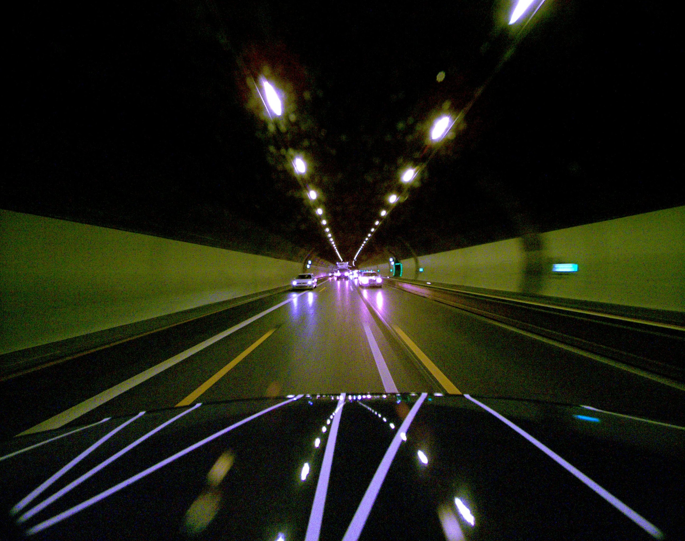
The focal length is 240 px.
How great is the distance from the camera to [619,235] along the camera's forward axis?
829cm

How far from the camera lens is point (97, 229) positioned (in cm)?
681

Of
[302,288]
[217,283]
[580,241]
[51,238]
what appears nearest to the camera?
[51,238]

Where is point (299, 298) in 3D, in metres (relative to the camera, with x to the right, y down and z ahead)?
(-2.81, 1.60, 15.24)

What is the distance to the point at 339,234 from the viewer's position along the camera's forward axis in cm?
4054

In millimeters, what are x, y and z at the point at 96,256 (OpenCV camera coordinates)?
(-7141, -483, 6945)

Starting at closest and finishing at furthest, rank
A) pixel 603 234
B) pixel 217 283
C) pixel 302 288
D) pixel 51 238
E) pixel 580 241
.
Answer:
pixel 51 238
pixel 603 234
pixel 580 241
pixel 217 283
pixel 302 288

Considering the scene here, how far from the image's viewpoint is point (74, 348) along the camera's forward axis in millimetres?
5708

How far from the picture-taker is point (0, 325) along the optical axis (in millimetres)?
4986

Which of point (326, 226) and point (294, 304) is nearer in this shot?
point (294, 304)

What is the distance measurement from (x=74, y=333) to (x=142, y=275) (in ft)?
9.21

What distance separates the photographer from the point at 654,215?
7.25 meters

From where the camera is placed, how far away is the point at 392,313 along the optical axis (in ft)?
29.3

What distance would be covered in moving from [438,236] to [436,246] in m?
2.06

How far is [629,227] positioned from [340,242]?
46537mm

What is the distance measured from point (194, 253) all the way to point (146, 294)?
3.14 meters

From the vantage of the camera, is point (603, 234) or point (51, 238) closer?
point (51, 238)

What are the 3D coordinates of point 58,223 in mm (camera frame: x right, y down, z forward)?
(-6963, -1210, 5874)

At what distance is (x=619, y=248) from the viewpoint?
837cm

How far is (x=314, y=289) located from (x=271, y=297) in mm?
5680

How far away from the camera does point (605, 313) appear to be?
7392 mm

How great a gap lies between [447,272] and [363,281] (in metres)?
7.90
